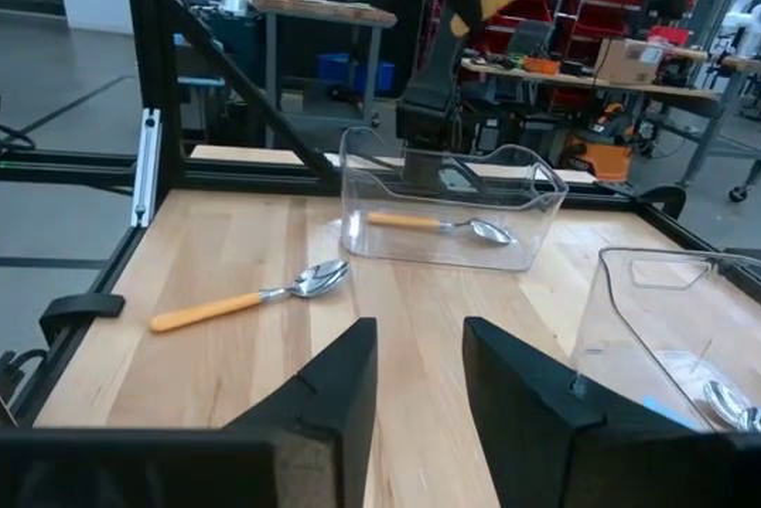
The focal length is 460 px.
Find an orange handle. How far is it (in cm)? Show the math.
Position in the image: (194, 314)
Edge pixels: (150, 326), (260, 298)
Span in the image = sqrt((260 - 150)^2 + (326 - 298)^2) = 114 px
Actual span ≈ 9.5 cm
Depth = focal length * actual span / span in the image = 460 * 9.5 / 114 = 38.3 cm
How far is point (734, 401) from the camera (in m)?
0.37
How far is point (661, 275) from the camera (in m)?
0.40
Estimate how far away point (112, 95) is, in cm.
373.2
